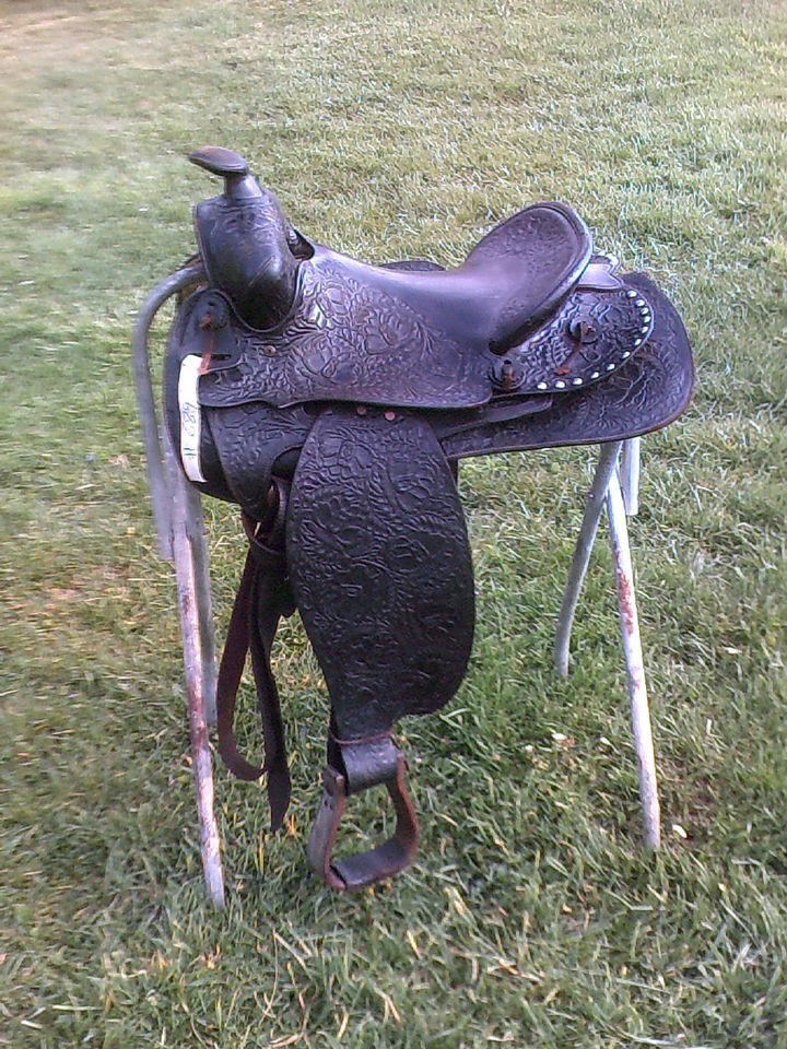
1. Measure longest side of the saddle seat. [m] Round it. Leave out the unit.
0.4
